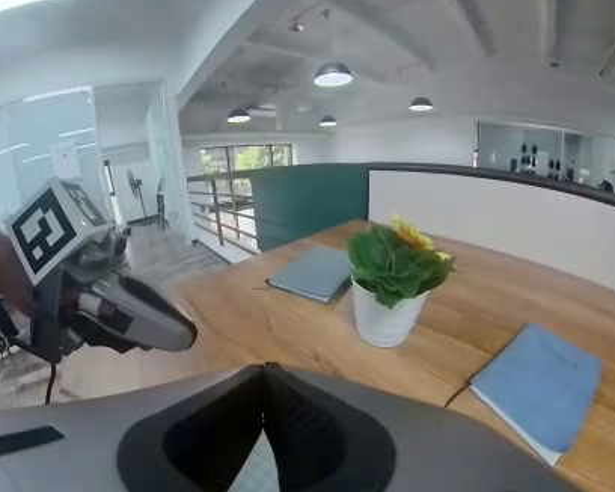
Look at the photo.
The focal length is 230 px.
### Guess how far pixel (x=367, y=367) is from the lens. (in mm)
I'd estimate 286 mm.

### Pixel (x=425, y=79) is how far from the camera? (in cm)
399.9 cm, roughly.

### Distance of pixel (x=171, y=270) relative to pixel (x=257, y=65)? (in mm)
It's about 3714 mm.

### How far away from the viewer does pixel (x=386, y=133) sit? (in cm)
Roughly 512.6 cm.

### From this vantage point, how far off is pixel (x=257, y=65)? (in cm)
Approximately 334.5 cm.

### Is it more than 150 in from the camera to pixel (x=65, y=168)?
no

